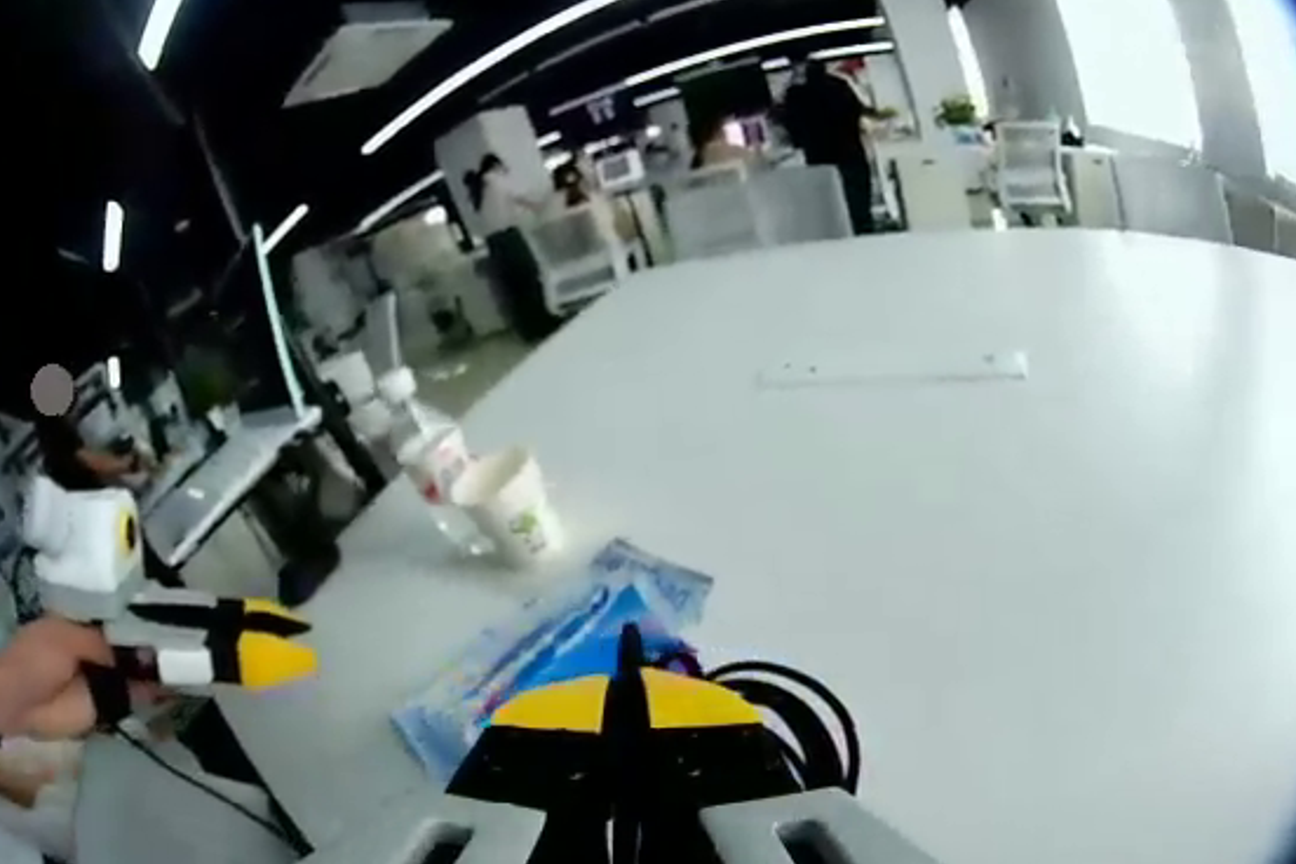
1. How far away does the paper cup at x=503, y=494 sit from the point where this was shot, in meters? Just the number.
0.361
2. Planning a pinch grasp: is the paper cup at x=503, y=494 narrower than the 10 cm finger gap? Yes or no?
yes
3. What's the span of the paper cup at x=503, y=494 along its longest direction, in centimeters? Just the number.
9.8
